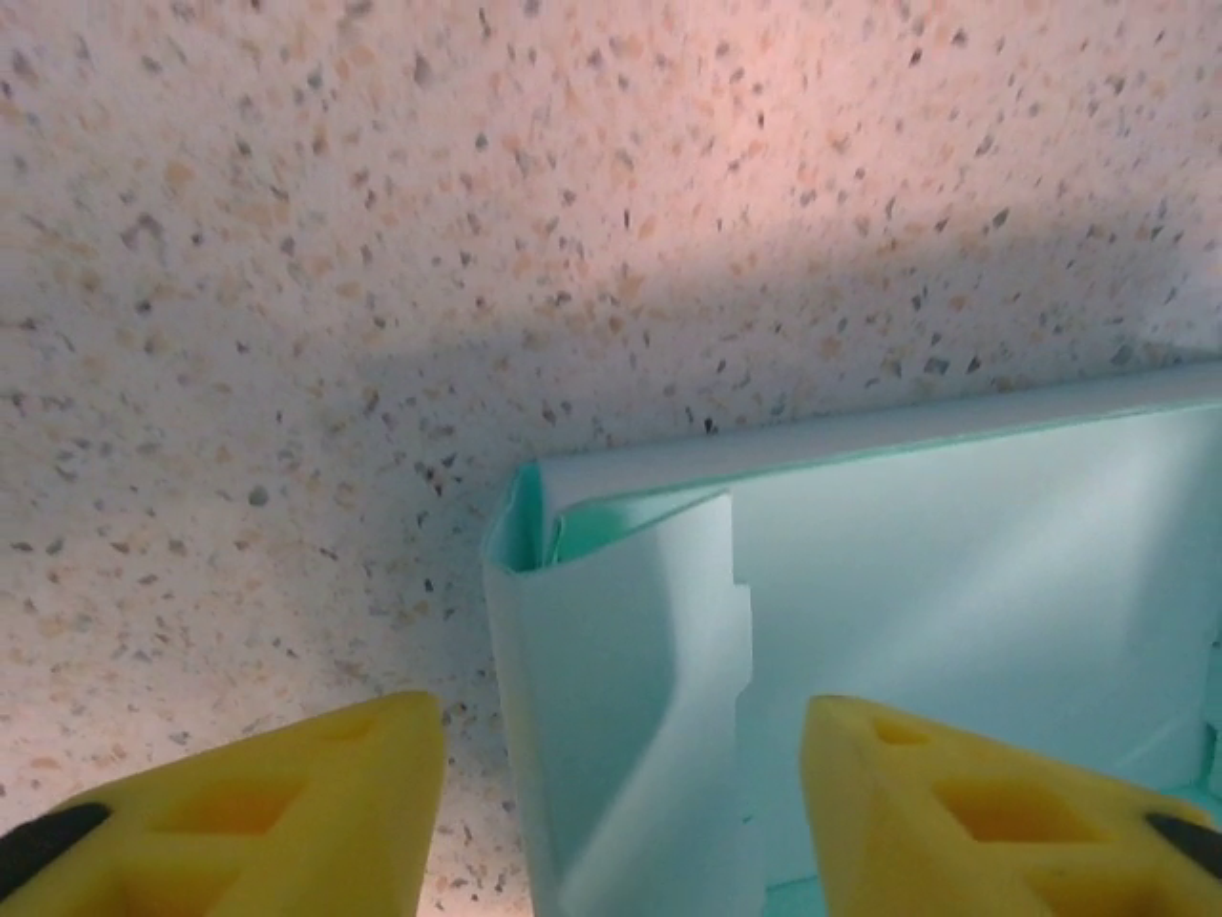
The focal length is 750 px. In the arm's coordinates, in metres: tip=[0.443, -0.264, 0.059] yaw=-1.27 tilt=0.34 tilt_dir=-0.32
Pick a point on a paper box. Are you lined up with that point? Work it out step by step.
Paper box: at (917, 574)
Going straight down, the gripper lands at: (574, 600)
Gap right in the picture ≈ 0.067 m
Gap up in the picture ≈ 0.001 m
Picture right, in the arm's axes = (cos(yaw), sin(yaw)) = (cos(-1.27), sin(-1.27)) = (0.296, -0.955)
Picture up, in the arm's axes = (-sin(yaw), cos(yaw)) = (0.955, 0.296)
Move = gap right × picture right + gap up × picture up = 0.067 × (0.296, -0.955) + 0.001 × (0.955, 0.296) = (0.021, -0.064) m
Target = tip + move = (0.443, -0.264) + (0.021, -0.064) = (0.464, -0.328) m
Distance to move = √(0.021² + (-0.064)²) = 0.067 m
Lined up (within 0.02 m)? 0.067 ≥ 0.02, so no
